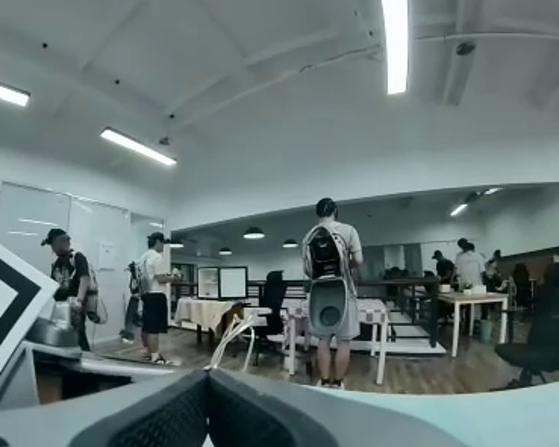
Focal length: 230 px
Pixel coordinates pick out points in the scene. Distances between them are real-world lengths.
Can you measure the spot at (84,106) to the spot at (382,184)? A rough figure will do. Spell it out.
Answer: Four hundred fifty centimetres
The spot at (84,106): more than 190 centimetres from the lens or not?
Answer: Yep
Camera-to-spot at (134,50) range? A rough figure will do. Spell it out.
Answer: Two hundred eleven centimetres
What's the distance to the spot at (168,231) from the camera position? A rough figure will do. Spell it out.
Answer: Four hundred fifty-one centimetres
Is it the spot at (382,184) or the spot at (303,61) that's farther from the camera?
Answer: The spot at (382,184)
